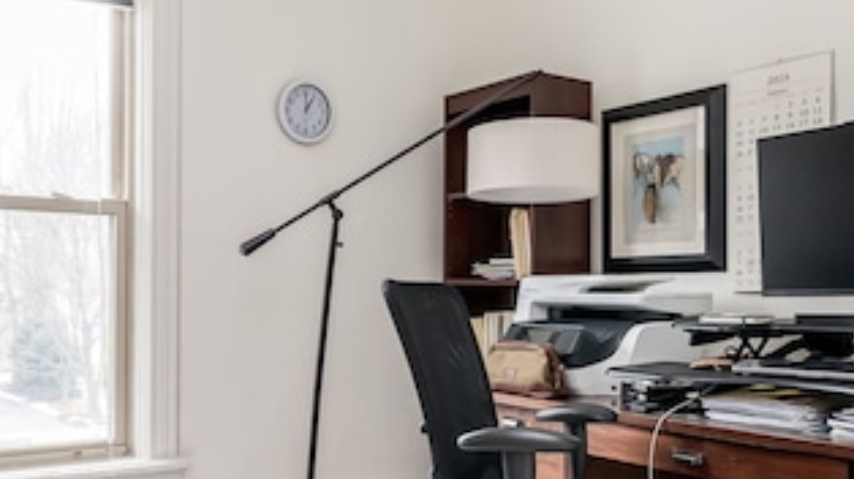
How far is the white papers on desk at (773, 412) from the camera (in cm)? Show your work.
Edges: (699, 401), (829, 415)
Actual size ≈ 27.8 cm
Size in the image = √((829 − 699)² + (415 − 401)²) = 131 px
Focal length ≈ 890 px
Distance = focal length × actual size / size in the image = 890 × 27.8 / 131 = 188.9 cm
